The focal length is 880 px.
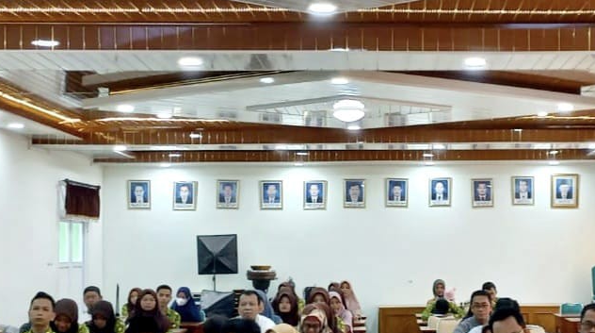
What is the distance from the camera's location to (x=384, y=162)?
1546 centimetres

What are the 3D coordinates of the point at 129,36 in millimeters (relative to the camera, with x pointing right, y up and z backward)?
(-1259, 980, -7013)

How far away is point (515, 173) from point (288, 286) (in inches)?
259

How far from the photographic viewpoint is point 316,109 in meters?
10.0

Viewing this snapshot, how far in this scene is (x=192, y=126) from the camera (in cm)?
1314

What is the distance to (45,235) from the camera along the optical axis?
527 inches

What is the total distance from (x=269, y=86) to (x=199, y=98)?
44.6 inches

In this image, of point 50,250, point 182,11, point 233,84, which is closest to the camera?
point 182,11

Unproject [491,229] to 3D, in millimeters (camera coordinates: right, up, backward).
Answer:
(3409, -1103, -15241)

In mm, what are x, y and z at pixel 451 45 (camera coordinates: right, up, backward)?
(1179, 925, -6744)

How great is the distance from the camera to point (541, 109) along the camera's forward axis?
997cm

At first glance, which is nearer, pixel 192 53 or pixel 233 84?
pixel 192 53

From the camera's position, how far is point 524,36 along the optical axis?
6732 mm

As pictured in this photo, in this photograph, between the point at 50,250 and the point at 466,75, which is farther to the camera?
the point at 50,250

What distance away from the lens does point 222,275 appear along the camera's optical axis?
15544 mm

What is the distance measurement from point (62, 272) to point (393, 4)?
974cm

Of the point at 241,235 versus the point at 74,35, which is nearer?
the point at 74,35

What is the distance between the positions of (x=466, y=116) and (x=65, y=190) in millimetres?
6594

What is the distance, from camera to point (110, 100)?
9.91 m

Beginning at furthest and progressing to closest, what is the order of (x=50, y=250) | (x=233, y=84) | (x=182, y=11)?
(x=50, y=250)
(x=233, y=84)
(x=182, y=11)

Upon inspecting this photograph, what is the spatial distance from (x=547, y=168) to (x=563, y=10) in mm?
9208

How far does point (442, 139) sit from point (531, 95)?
338cm

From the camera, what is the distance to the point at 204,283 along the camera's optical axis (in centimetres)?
1563
